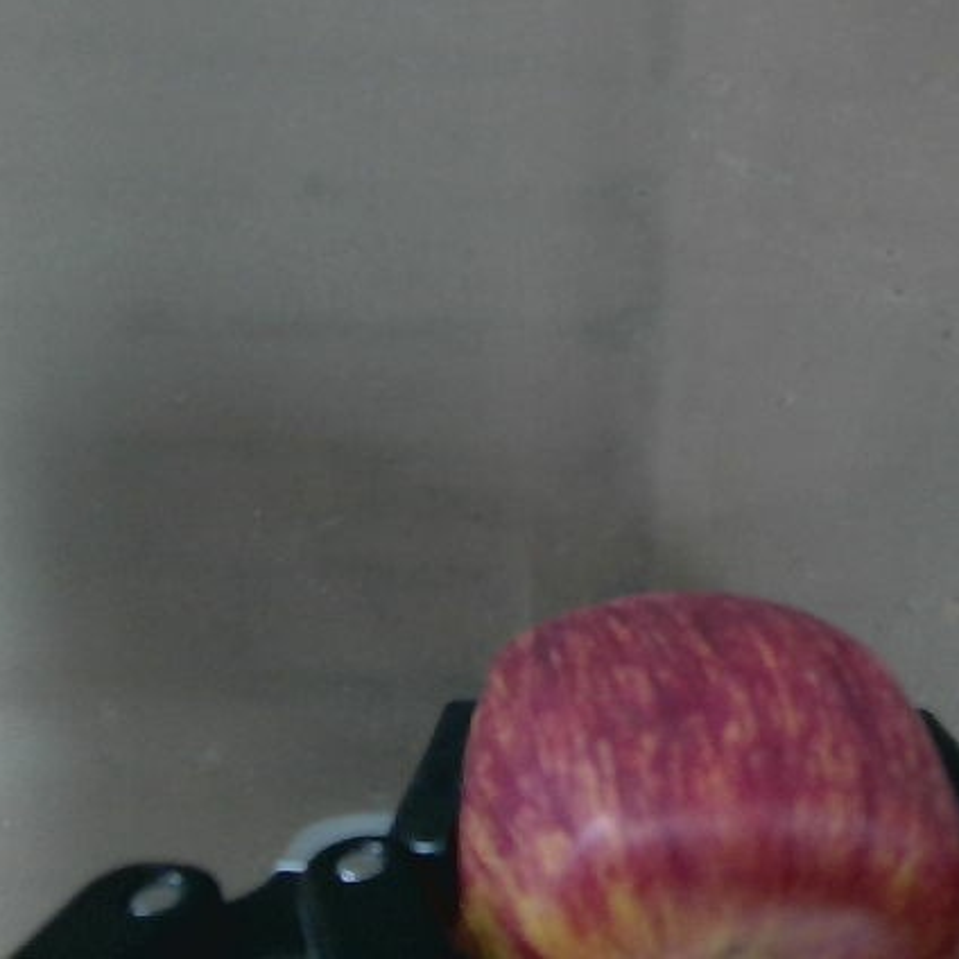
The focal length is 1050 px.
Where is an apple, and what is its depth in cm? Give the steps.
Location: (702, 779)
Endpoints: (464, 775), (944, 775)
Size in the image = 944 - 464 = 480 px
True size ≈ 5.4 cm
Depth = focal length * true size / size in the image = 1050 * 5.4 / 480 = 11.8 cm
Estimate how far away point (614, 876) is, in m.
0.11
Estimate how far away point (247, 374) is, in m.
0.15
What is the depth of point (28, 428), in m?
0.15
